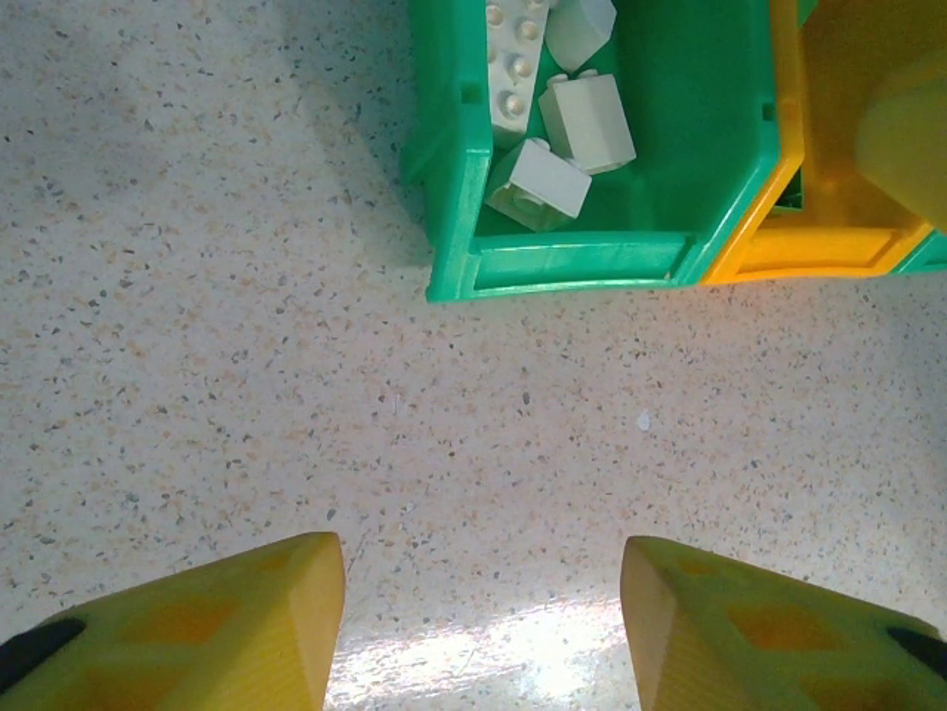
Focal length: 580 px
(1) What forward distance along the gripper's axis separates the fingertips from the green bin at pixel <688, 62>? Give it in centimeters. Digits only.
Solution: 18.7
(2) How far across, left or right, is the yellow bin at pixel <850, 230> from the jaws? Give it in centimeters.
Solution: 16.7 to the right
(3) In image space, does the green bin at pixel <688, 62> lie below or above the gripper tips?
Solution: above
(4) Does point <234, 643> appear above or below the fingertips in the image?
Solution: below
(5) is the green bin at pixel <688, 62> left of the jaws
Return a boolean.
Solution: false
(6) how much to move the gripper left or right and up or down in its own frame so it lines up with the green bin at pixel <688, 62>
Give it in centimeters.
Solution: 8.0 to the right; 7.3 up
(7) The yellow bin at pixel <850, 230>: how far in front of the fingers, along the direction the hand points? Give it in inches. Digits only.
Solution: 7.6
